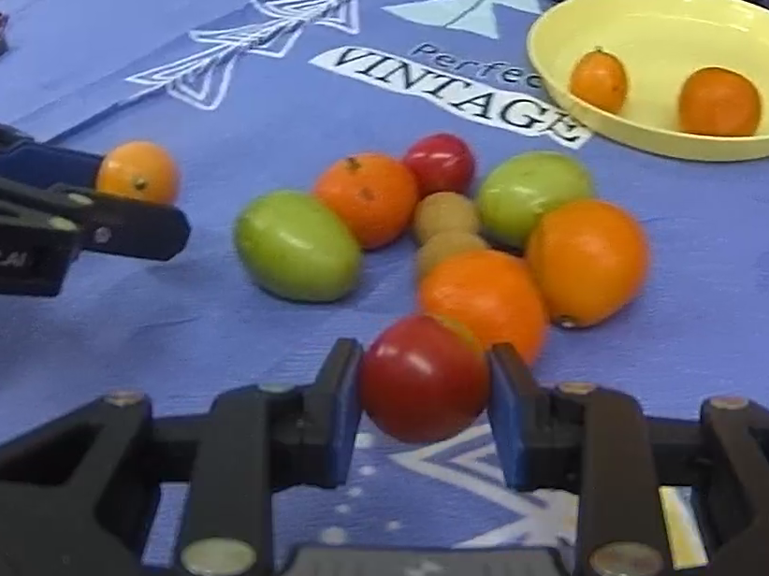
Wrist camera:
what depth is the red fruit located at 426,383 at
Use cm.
Depth: 12.2 centimetres.
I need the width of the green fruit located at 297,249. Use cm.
Approximately 4.6 centimetres.
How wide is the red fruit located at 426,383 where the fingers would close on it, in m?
Probably around 0.024 metres.
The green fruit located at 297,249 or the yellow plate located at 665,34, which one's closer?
The green fruit is closer.
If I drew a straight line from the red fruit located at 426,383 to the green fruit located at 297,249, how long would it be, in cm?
About 11.8 centimetres, straight-line.
